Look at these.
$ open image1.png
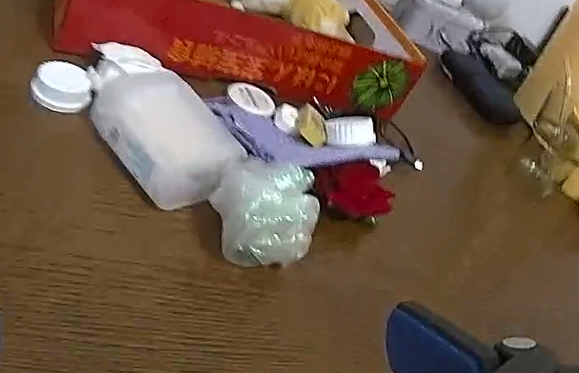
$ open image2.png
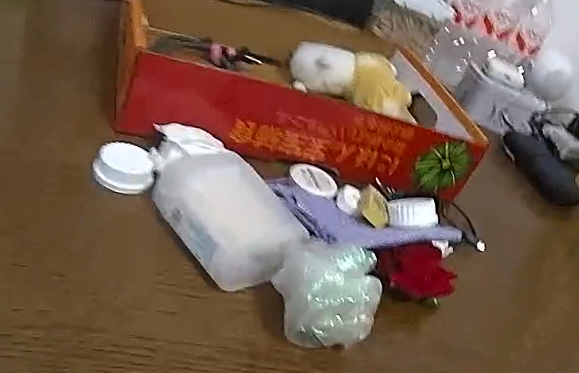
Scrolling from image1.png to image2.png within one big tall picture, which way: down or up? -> up
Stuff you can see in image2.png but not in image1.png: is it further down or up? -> up
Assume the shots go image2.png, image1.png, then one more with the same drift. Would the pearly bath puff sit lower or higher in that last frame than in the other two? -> higher
